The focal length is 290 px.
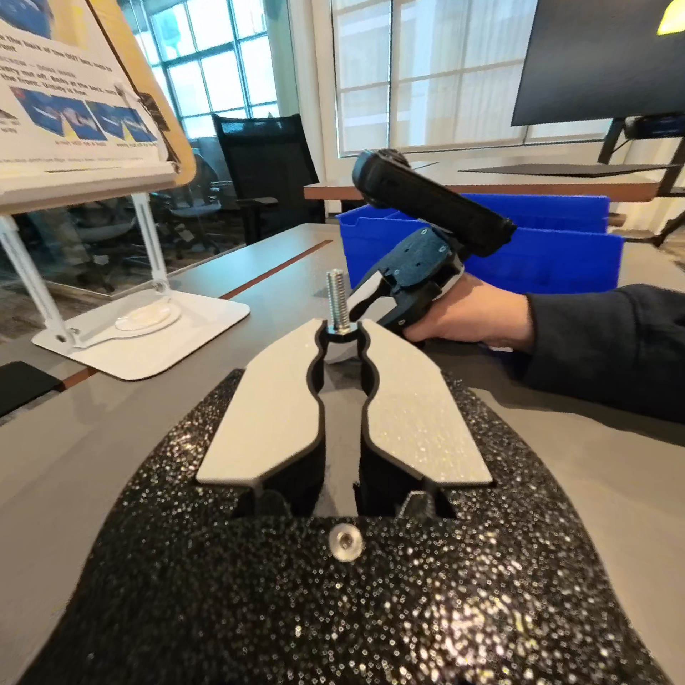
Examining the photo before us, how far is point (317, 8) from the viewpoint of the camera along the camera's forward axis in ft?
10.596

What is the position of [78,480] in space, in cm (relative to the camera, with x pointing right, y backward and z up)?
(-17.5, -19.0, -9.1)

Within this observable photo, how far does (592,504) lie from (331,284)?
19.0 cm

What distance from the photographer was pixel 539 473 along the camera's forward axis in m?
0.065

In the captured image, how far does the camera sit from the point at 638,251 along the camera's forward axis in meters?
0.488

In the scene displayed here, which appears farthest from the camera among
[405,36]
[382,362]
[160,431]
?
[405,36]

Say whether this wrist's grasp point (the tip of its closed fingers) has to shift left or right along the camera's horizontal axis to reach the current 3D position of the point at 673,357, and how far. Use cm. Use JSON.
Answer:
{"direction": "right", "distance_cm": 21.3}

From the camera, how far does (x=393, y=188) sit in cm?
18.4

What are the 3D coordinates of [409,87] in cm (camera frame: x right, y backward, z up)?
(77.0, -329.1, 291.5)

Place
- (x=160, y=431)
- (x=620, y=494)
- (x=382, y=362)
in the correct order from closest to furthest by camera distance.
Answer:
(x=382, y=362)
(x=620, y=494)
(x=160, y=431)

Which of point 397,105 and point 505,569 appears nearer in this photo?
point 505,569

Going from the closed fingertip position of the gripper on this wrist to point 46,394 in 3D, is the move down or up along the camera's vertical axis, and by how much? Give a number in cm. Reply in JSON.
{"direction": "down", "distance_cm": 5.8}

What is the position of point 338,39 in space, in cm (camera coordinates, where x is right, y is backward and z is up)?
(-4.8, -333.2, 351.9)

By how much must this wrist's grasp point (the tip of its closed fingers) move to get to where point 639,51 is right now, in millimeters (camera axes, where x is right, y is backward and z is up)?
(1744, -1541, 1699)

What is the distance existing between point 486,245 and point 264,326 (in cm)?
24.8

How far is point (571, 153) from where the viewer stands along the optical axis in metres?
2.937

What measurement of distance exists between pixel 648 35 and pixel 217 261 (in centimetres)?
277.7

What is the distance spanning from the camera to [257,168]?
1.330 m

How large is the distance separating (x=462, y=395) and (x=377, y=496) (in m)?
0.115

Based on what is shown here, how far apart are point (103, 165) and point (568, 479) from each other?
47.0 cm

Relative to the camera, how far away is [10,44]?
0.236 m

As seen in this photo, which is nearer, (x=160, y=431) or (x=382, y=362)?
(x=382, y=362)

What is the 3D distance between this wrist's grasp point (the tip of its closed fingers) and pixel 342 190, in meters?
0.722

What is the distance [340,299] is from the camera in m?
0.119

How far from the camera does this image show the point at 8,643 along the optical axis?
0.415ft

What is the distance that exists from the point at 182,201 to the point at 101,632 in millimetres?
3817

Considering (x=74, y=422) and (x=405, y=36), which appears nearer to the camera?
(x=74, y=422)
